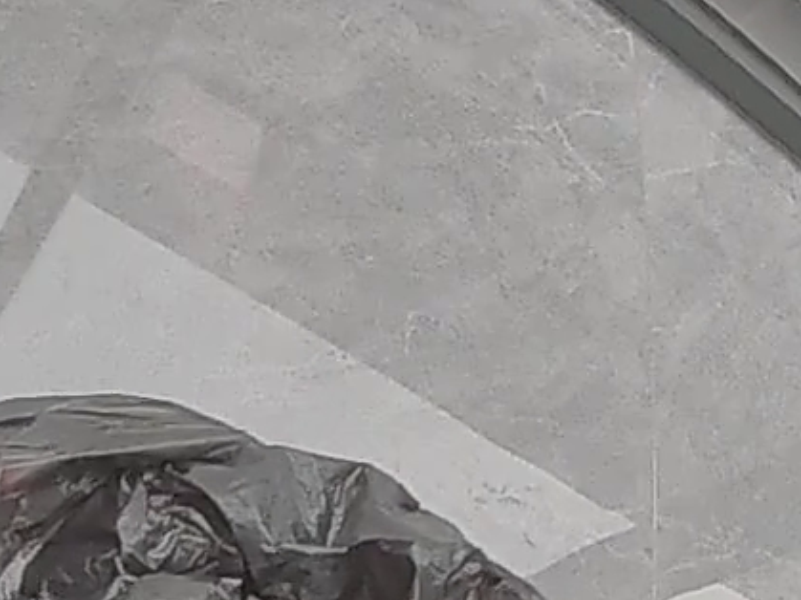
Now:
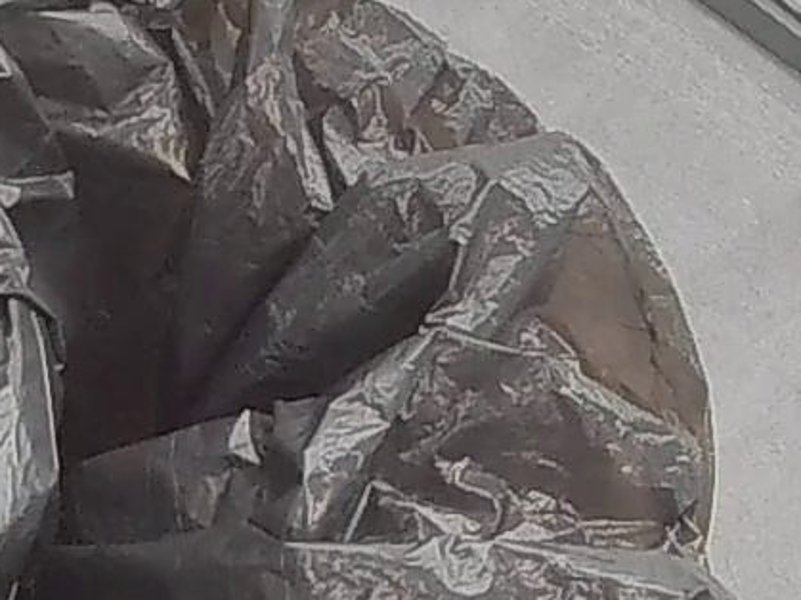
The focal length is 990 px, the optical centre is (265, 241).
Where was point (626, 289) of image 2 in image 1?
out of view
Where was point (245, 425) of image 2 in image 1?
out of view
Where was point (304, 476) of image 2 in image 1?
out of view
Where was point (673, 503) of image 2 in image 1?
out of view
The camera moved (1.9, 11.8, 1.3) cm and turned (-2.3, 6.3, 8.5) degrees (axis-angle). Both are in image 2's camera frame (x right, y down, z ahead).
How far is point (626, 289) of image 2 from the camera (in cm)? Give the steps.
Same point in image 1: out of view, so can't triangulate
Depth by eye: about 19.9 cm
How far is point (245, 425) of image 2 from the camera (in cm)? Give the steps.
Same point in image 1: out of view, so can't triangulate
Depth by eye: about 17.5 cm
